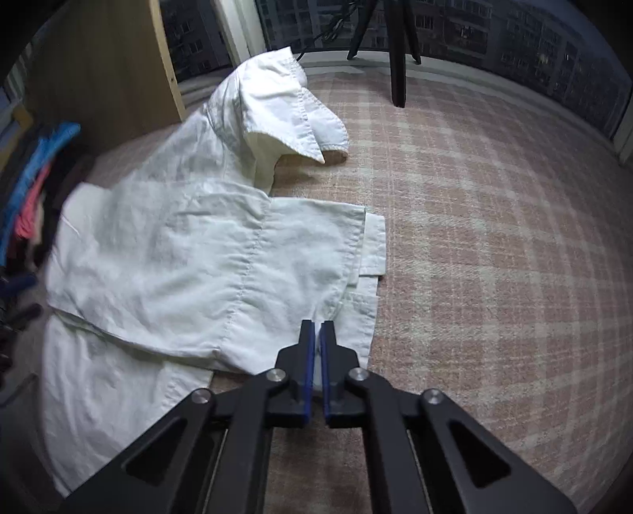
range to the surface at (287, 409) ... 0.071 meters
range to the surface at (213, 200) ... 0.176 meters
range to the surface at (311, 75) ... 0.309 meters
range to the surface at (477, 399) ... 0.116 meters
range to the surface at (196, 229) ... 0.167 meters
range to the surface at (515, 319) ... 0.133 meters
